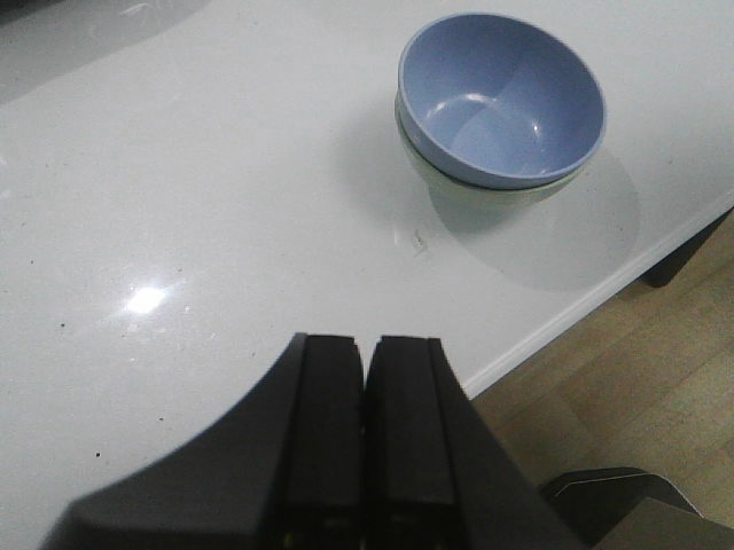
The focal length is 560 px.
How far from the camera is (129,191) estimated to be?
40.4 cm

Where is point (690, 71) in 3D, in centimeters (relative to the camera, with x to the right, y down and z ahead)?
(25.6, -14.1, 45.0)

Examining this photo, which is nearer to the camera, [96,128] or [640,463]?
[96,128]

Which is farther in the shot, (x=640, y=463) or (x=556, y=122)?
(x=640, y=463)

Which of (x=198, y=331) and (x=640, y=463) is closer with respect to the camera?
(x=198, y=331)

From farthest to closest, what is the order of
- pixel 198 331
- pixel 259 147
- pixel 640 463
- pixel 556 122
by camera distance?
1. pixel 640 463
2. pixel 259 147
3. pixel 556 122
4. pixel 198 331

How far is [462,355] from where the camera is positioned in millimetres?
343

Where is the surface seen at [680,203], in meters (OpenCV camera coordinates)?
(0.216, -0.032, 0.392)

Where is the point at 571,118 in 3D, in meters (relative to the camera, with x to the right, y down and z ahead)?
(0.135, -0.087, 0.376)

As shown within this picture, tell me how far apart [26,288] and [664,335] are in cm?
111.6

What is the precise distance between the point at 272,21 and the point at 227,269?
0.786 ft

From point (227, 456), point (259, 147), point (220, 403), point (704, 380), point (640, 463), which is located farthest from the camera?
point (704, 380)

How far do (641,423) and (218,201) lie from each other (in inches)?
37.72

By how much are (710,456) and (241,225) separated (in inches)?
40.11

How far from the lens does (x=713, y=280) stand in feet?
3.862

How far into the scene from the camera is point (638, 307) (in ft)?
3.780

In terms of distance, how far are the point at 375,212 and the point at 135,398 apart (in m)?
0.191

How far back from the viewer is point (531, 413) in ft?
3.472

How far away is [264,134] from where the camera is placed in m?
0.427

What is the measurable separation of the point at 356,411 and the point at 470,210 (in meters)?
0.315

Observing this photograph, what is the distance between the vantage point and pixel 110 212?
0.396 m

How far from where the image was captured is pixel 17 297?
0.367m

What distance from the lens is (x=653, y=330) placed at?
3.705 ft
